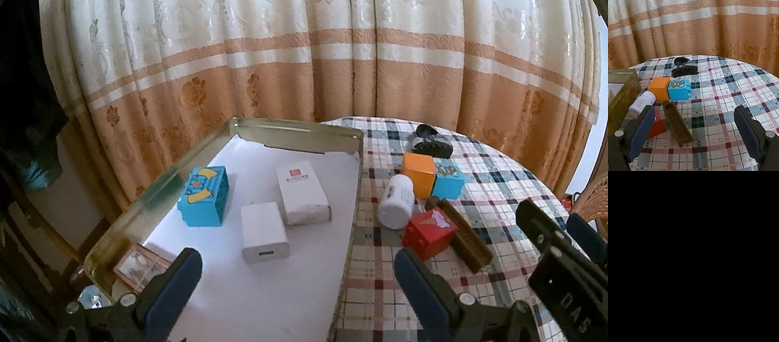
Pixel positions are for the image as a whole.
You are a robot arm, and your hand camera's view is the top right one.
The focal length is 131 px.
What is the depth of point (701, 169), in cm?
13.3
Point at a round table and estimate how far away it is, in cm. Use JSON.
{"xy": [756, 92], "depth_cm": 24.1}
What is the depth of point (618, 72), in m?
0.32
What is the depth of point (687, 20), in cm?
43.2
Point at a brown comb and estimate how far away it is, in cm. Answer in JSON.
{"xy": [678, 122], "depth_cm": 19.7}
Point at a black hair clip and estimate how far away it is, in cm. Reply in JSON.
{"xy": [684, 70], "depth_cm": 33.6}
